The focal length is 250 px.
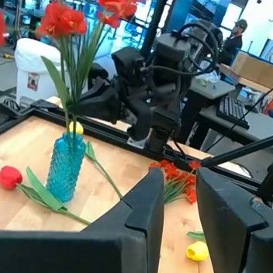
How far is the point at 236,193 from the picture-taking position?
0.077 metres

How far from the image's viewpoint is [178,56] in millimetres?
426

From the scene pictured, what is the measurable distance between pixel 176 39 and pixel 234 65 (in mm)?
2505

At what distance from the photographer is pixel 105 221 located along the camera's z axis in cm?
6.4

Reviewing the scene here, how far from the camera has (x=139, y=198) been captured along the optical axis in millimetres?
76

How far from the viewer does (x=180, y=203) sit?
2.026 feet

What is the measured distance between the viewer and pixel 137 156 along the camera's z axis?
0.757m

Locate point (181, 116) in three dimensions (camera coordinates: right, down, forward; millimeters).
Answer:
(242, -105, 1319)

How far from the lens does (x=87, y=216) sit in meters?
0.485

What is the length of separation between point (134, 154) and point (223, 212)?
27.10 inches

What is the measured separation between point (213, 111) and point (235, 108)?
197mm

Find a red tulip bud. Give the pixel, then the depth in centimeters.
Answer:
(9, 178), 48.4 centimeters

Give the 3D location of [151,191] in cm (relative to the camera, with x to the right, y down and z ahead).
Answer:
(0.5, 1.8, 8.1)

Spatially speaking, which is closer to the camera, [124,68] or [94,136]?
[124,68]

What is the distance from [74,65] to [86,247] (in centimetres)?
35.3

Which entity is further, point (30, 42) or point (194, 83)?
point (30, 42)

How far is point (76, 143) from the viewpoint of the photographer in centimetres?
45.6

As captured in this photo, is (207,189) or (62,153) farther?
(62,153)
